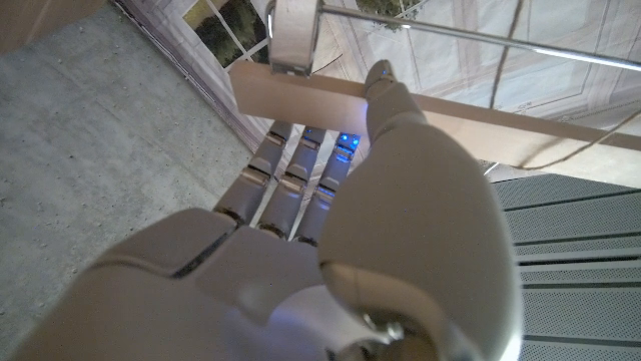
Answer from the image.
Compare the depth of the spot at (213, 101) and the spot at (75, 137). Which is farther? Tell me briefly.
Looks like the spot at (213, 101).
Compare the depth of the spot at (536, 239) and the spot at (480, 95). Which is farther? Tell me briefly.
Looks like the spot at (536, 239).
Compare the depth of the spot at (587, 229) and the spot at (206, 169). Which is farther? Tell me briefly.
Looks like the spot at (587, 229).
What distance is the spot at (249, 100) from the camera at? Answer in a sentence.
The depth is 13.5 centimeters.
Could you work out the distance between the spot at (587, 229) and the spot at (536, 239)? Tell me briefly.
Around 19.4 centimeters, point to point.
